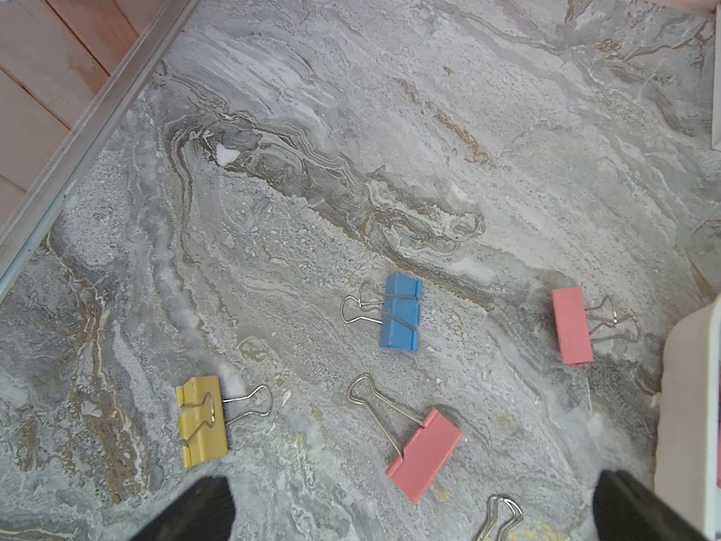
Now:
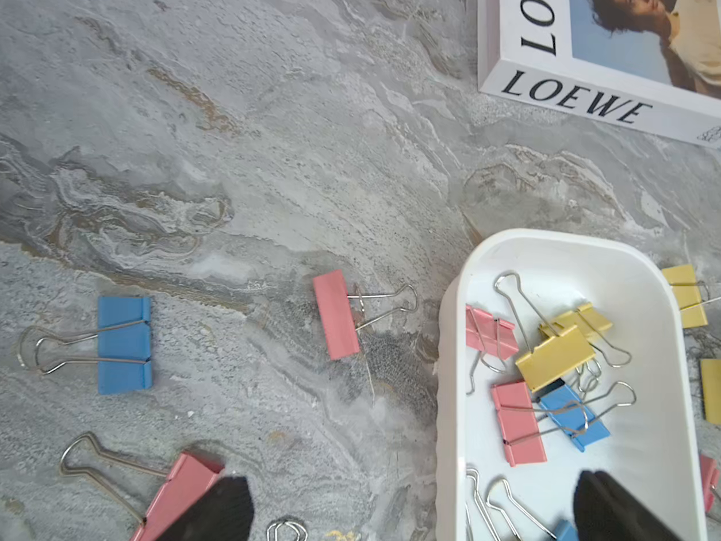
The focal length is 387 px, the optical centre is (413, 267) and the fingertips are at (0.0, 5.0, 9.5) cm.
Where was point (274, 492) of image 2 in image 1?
[497, 469]
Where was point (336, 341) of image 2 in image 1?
[571, 349]
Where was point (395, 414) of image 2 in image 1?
[610, 434]
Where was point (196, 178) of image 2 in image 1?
[460, 197]
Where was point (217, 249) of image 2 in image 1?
[470, 254]
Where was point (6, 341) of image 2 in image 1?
[326, 293]
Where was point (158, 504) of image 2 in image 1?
[413, 445]
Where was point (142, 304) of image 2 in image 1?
[417, 286]
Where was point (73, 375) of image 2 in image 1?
[363, 328]
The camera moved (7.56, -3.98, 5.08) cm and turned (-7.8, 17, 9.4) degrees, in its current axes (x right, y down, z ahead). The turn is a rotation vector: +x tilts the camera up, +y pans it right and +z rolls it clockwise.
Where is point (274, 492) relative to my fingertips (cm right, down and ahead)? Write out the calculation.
Match in image 1: (497, 469)
Lens distortion: small
With the camera's turn undone = (497, 469) rotated by (7.8, -17, -9.4) degrees = (405, 396)
Shift in x = 405 - 274 = 131 px
Pixels from centre = 405 - 413 = -8 px
Depth = (focal length * move right - pixels from centre * move ahead) / shift = (387 * 7.56 - (-8) * 5.08) / 131 = (2925.72 - (-40.64)) / 131 = 2966.36 / 131 = 22.6 cm
Right of the camera ~ -8.1 cm
Down from the camera ~ 12.2 cm
Offset = (right, down, depth) - fingertips = (-8.1, 12.2, 22.6) - (0.0, 5.0, 9.5) = (-8.1, 7.2, 13.1) cm
Is that point where the fingertips would close? no
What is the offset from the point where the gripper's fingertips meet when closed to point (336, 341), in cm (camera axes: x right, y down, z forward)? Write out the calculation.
Match in image 1: (571, 349)
Lens distortion: small
With the camera's turn undone = (571, 349) rotated by (7.8, -17, -9.4) degrees = (453, 276)
Shift in x = 453 - 336 = 117 px
Pixels from centre = 453 - 413 = 40 px
Depth = (focal length * move right - pixels from centre * move ahead) / shift = (387 * 7.56 - 40 * 5.08) / 117 = (2925.72 - 203.2) / 117 = 2722.52 / 117 = 23.3 cm
Right of the camera ~ -4.6 cm
Down from the camera ~ 4.2 cm
Offset = (right, down, depth) - fingertips = (-4.6, 4.2, 23.3) - (0.0, 5.0, 9.5) = (-4.6, -0.8, 13.8) cm
Is that point where the fingertips would close? no
